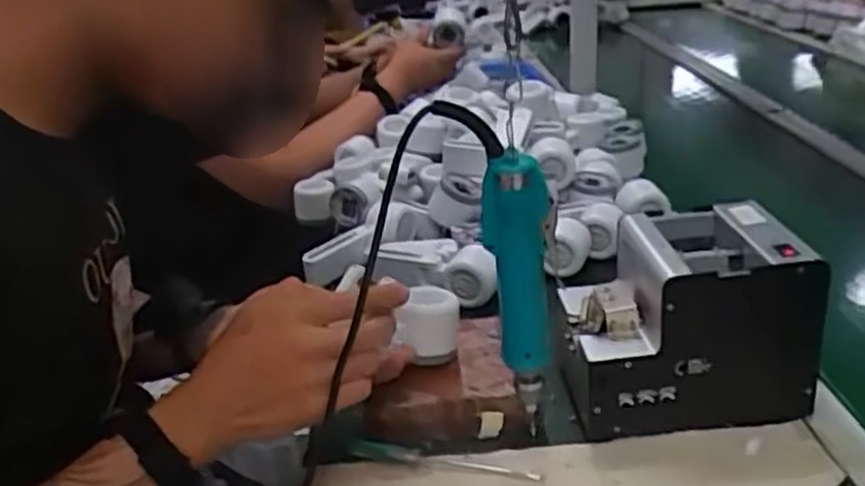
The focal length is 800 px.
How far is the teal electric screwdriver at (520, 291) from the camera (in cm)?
56.8
